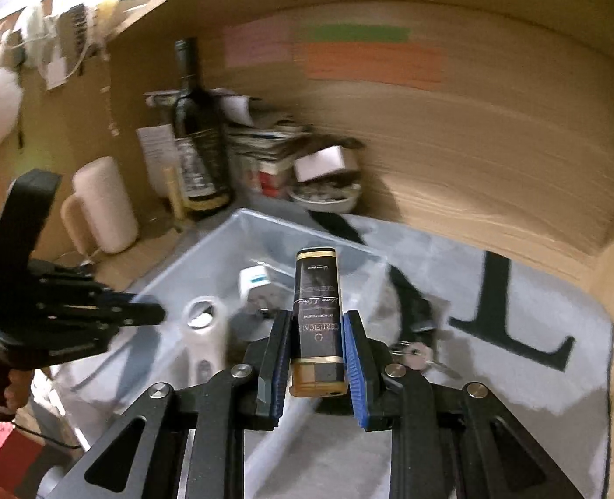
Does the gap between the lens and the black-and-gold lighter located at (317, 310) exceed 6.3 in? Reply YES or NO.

NO

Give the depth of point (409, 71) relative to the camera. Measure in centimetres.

Close to 29 cm.

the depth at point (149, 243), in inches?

About 16 in from the camera.

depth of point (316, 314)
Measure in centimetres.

Point (316, 314) sits about 12 cm away.

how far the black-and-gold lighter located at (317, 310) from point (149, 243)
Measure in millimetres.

Estimated: 389 mm.

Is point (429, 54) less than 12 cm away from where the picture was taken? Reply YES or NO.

NO

